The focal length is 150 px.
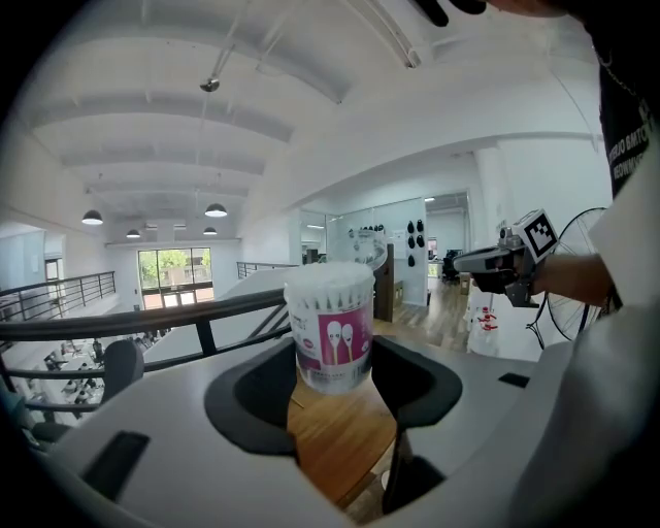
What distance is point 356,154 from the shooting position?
1.732 m

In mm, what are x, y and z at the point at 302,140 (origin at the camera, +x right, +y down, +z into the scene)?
(-556, -2311, 2478)

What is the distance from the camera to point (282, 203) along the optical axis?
312.7cm

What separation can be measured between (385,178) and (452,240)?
15.545 ft

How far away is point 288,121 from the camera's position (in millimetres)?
2331

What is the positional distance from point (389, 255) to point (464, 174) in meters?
2.632

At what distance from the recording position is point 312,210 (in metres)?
4.062

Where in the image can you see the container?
(331, 324)

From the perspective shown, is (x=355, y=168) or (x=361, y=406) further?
(x=355, y=168)

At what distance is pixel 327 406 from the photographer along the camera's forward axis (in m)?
0.387

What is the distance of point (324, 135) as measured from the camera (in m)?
2.086

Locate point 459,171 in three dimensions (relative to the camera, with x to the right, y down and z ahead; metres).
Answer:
(2.516, -1.816, 2.322)

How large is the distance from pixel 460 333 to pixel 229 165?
589.7 cm

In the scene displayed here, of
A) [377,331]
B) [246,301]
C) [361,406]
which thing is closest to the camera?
[361,406]

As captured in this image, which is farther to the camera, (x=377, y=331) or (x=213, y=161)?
(x=213, y=161)

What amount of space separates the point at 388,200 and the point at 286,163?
2.492m

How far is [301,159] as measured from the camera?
253.2 centimetres

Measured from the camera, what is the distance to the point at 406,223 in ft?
10.841
